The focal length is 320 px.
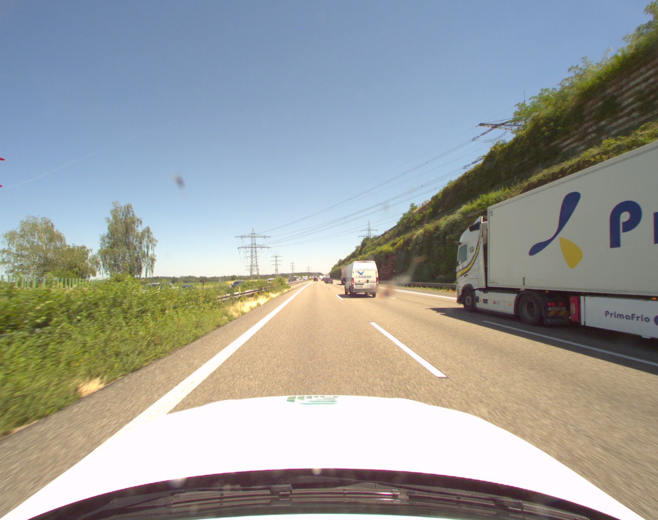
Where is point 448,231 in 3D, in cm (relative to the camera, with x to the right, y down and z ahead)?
(1465, -345, 4093)

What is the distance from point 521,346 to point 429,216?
2328 inches

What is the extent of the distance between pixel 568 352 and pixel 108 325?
8.68 meters

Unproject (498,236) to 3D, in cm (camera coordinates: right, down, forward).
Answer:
(594, -78, 1173)

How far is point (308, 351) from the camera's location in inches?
250

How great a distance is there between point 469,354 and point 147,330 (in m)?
6.33

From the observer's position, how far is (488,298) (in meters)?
12.3

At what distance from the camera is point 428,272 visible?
148ft

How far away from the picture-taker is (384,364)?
559 centimetres

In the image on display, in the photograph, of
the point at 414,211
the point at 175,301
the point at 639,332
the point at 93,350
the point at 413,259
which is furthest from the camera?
the point at 414,211

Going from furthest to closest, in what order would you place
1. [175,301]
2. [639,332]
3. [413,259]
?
[413,259] → [175,301] → [639,332]

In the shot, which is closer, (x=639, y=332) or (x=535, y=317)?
(x=639, y=332)

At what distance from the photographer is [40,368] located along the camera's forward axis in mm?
3633

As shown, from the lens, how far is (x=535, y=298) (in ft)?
32.1

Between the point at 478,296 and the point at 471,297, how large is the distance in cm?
74

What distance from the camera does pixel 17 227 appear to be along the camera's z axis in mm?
39107

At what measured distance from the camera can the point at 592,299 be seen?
8482 millimetres

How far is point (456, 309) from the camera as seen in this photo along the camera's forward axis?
14745 mm

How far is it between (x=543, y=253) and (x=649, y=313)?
3.10 m

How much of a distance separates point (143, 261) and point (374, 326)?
2011 inches

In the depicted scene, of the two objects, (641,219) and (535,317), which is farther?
(535,317)

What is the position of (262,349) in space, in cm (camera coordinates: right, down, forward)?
(-142, 189, 664)

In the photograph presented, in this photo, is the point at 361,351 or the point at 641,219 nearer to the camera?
the point at 361,351
